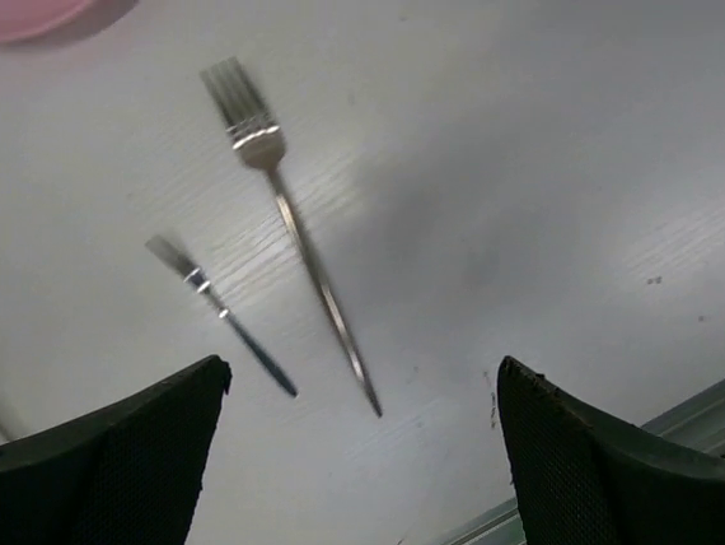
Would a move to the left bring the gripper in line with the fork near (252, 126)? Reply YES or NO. YES.
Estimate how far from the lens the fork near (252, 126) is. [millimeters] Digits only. 280
